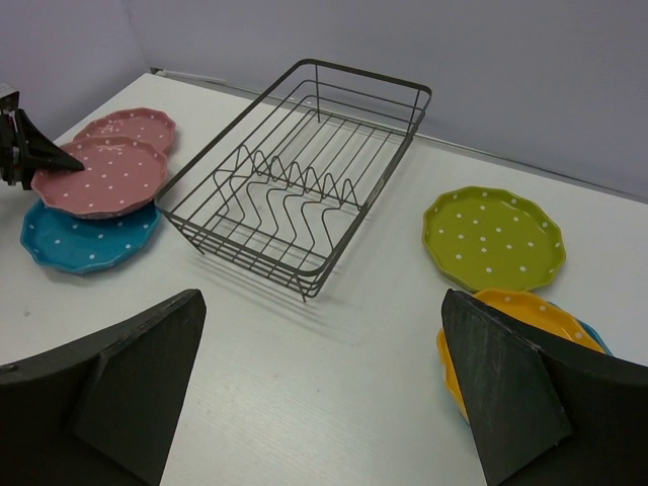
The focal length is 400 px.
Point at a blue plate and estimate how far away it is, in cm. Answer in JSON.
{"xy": [66, 243], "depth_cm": 60.7}
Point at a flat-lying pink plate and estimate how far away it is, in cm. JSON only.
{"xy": [125, 172], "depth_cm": 67.0}
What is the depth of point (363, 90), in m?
0.730
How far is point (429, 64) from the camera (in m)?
0.643
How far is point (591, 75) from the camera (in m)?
0.546
